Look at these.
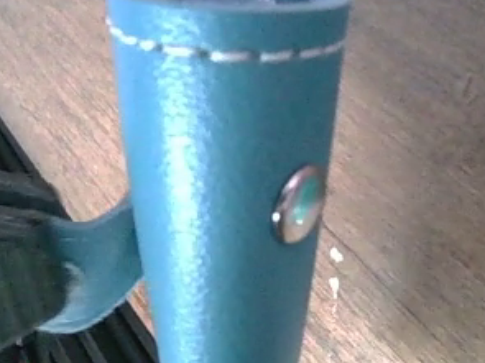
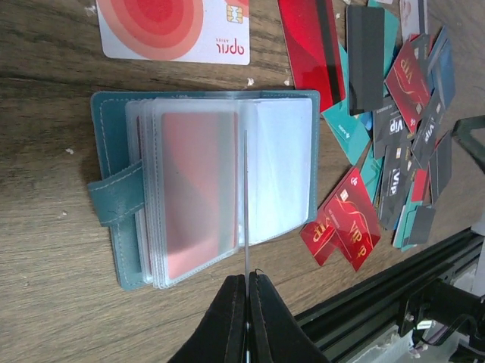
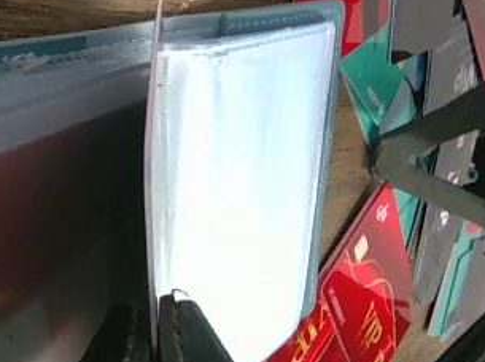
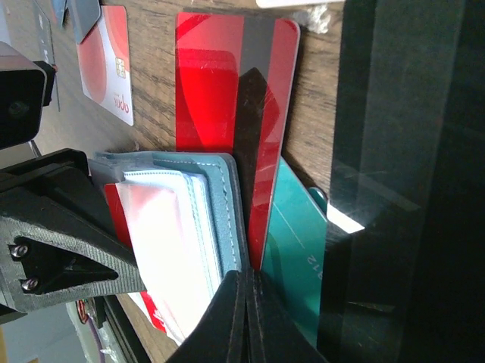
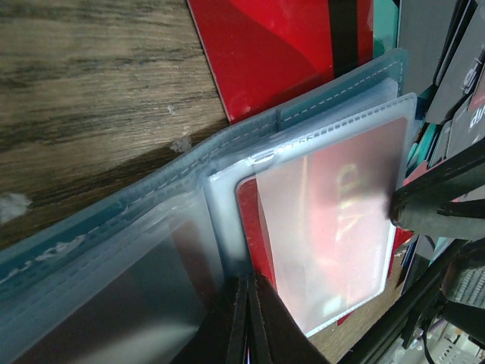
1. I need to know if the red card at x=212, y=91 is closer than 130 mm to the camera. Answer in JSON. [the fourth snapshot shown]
{"answer": true}
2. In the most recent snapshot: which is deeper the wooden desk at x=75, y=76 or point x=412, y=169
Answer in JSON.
{"answer": "point x=412, y=169"}
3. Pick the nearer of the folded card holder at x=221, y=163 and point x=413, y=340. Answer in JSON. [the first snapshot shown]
{"answer": "folded card holder at x=221, y=163"}
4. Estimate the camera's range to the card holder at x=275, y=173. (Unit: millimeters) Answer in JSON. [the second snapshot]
{"answer_mm": 202}
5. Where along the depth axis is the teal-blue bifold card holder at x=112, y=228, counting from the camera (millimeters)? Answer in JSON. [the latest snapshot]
{"answer_mm": 59}
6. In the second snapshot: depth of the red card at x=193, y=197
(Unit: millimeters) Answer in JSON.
{"answer_mm": 155}
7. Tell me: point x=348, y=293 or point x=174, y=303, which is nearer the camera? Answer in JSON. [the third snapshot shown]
{"answer": "point x=174, y=303"}
